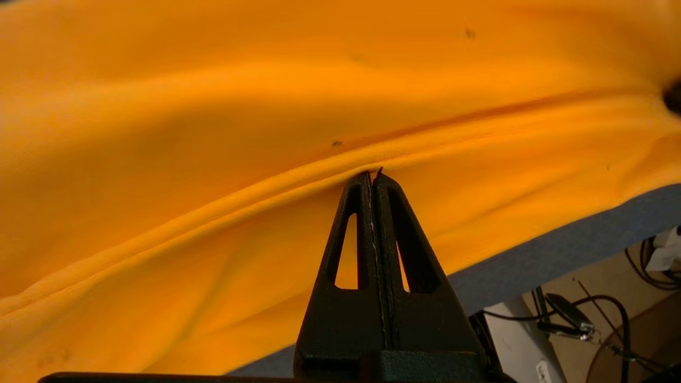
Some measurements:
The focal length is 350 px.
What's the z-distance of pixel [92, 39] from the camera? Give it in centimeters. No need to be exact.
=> about 10 cm
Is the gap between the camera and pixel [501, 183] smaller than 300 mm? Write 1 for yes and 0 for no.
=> 1
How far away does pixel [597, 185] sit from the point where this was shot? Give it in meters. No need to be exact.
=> about 0.18 m
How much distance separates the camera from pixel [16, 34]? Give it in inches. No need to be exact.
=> about 4 in
